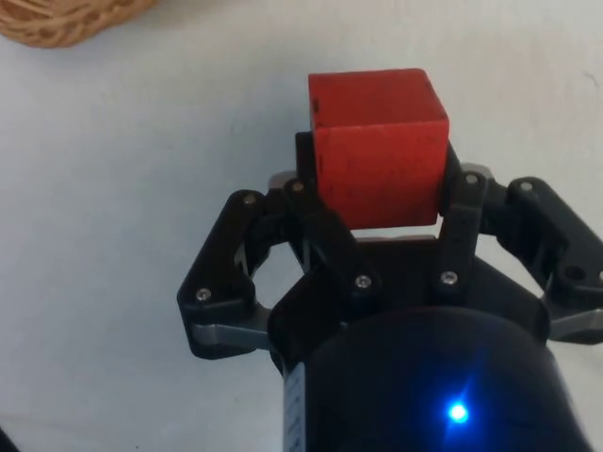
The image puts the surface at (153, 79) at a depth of 0.356 m.
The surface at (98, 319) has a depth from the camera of 0.484 m.
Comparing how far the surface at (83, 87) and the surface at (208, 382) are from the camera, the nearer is the surface at (83, 87).
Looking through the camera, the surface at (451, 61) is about 0.352 m away.
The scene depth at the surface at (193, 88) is 0.360 m.
